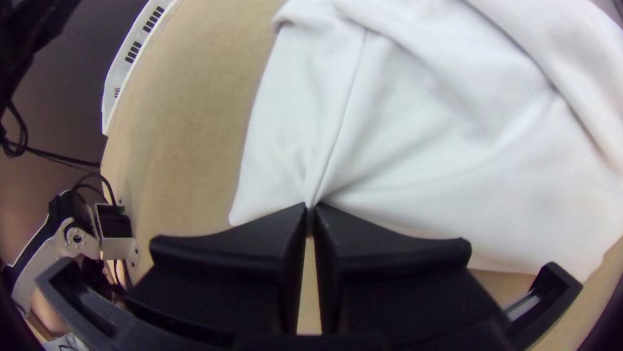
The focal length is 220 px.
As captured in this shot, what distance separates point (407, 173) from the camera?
11.3 cm

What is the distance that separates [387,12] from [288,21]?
76 millimetres

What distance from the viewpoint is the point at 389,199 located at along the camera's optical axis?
0.370ft

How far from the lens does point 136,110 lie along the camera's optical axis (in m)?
0.28

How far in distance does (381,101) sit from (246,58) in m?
0.13

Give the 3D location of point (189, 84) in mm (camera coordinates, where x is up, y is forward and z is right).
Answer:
(72, 215, -137)

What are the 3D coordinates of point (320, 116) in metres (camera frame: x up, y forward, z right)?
(0.019, 0.129, 0.005)

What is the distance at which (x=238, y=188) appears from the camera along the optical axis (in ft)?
0.50

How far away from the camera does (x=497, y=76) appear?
0.306 ft

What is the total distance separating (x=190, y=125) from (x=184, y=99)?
0.04 metres

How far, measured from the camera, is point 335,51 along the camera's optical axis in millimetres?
136

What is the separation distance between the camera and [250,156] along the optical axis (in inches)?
5.89

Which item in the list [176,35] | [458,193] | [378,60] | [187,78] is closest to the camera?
[458,193]

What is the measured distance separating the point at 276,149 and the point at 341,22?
0.10m

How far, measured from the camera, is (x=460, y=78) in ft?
0.34

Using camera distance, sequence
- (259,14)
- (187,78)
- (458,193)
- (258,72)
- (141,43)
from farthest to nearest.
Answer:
(141,43), (187,78), (259,14), (258,72), (458,193)

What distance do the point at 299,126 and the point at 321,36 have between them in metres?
0.07

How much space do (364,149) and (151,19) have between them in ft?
2.76

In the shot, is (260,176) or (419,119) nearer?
(419,119)

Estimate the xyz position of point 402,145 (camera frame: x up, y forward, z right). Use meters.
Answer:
(0.002, 0.116, 0.050)

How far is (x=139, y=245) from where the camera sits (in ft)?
0.72

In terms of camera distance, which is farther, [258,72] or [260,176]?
[258,72]

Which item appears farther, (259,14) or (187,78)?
(187,78)
